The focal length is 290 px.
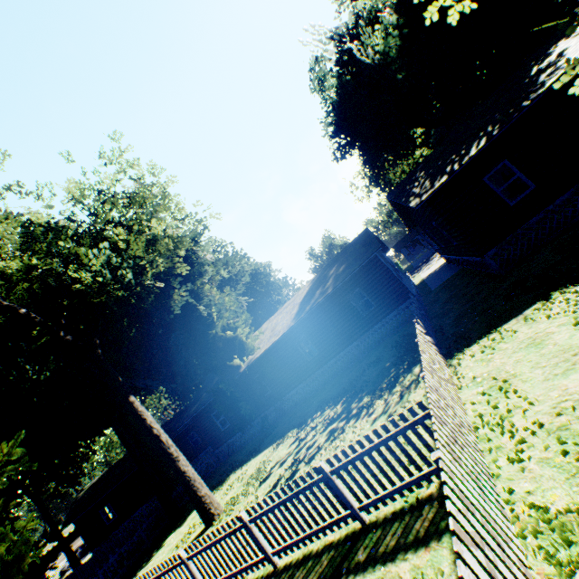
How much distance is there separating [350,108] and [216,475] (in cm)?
3465

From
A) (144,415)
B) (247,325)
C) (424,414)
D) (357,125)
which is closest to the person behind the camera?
(424,414)

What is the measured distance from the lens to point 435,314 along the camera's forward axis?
14.7 meters

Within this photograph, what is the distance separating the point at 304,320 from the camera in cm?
1989

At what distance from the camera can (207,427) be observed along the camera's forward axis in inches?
949

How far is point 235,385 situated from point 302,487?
16.2 meters

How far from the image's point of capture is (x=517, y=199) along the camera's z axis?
11.6 m

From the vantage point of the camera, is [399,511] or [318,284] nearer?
[399,511]

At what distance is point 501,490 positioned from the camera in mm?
4023

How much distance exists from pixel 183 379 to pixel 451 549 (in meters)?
19.1

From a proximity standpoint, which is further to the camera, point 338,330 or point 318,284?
point 318,284

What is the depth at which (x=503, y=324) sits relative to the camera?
827 cm

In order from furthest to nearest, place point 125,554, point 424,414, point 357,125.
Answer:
point 357,125
point 125,554
point 424,414

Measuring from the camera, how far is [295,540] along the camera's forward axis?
6074 mm

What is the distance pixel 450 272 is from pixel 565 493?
20451mm

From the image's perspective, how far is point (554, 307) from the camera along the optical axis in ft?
23.2

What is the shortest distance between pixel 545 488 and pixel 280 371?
1814 centimetres

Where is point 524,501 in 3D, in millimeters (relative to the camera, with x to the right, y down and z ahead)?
(2984, 2697, 3680)

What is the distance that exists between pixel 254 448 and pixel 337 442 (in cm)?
1123

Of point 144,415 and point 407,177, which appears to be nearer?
point 144,415

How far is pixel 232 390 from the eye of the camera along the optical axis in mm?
20484

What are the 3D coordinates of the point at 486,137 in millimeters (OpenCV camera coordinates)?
(7514, -5786, 11055)

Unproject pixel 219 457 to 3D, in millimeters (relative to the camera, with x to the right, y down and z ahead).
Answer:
(-5812, 13913, 24000)
